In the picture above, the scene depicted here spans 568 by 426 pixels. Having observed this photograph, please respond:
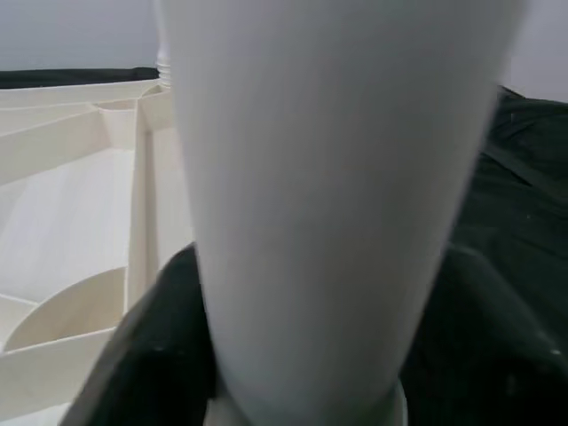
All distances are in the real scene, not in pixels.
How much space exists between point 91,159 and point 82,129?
0.03m

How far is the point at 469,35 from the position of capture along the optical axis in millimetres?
42

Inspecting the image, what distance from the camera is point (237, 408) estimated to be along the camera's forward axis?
6.1 cm

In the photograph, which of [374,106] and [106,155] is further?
[106,155]

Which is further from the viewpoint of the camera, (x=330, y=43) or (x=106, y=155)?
(x=106, y=155)

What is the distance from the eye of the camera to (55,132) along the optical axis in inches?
10.37

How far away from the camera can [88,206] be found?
8.64 inches

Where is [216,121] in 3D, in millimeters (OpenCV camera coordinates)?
(-9, -12, 47)

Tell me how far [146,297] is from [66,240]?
0.16 m

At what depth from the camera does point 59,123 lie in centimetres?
26.9

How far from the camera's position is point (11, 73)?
1.374 ft

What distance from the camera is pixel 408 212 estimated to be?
0.168 ft

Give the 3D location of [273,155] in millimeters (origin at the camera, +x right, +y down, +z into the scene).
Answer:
(-1, -7, 46)

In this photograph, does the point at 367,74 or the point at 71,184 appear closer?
the point at 367,74

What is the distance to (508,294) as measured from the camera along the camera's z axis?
0.06 metres

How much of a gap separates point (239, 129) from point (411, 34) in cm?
2.3

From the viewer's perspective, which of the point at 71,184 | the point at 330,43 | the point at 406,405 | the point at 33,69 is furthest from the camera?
the point at 33,69

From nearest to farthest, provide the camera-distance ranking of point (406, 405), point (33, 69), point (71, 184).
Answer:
point (406, 405) < point (71, 184) < point (33, 69)

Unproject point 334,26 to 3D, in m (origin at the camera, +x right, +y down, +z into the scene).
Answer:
(0.006, -0.020, 0.039)

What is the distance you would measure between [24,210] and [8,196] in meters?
0.02

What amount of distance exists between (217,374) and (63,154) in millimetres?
255

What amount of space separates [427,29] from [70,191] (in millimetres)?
251

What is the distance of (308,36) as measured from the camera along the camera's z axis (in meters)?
0.04
